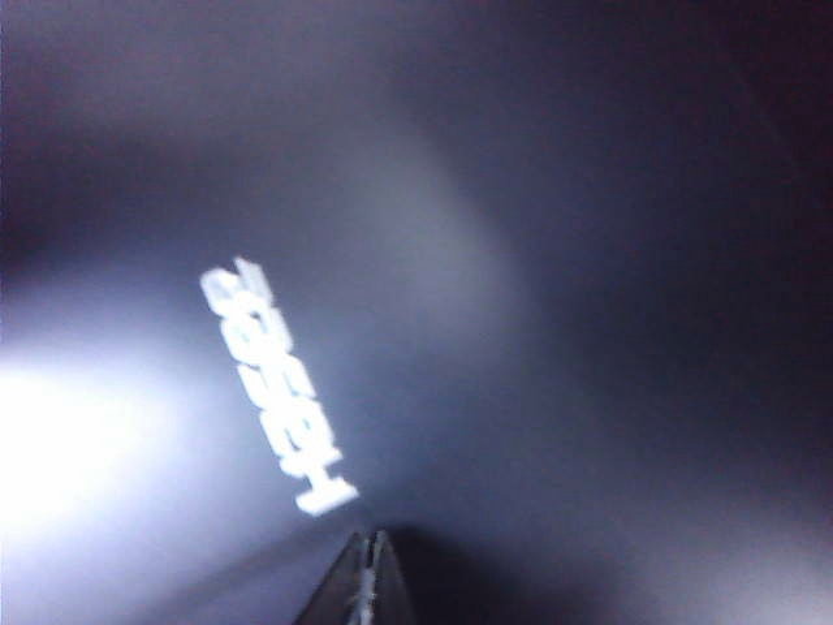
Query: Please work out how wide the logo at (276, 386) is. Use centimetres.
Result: Around 1.2 centimetres, I'd say.
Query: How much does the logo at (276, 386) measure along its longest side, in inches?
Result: That's around 2.0 inches.
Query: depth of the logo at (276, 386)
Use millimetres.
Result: 117 millimetres, roughly.
